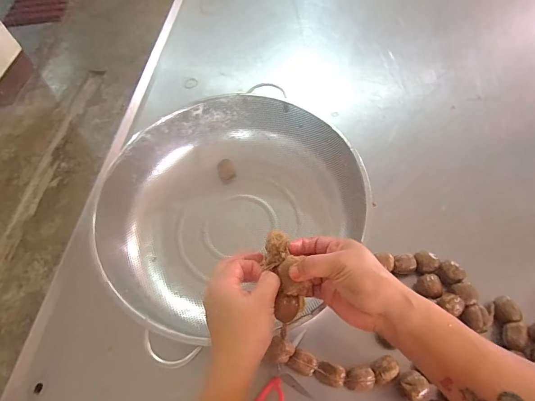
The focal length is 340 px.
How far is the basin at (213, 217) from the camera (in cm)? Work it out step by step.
Edge pixels: (106, 283), (337, 130)
Physical span ≈ 44.6 cm
Span in the image = sqrt((337 - 106)^2 + (283 - 130)^2) = 277 px
Depth = focal length * physical span / span in the image = 340 * 44.6 / 277 = 54.7 cm
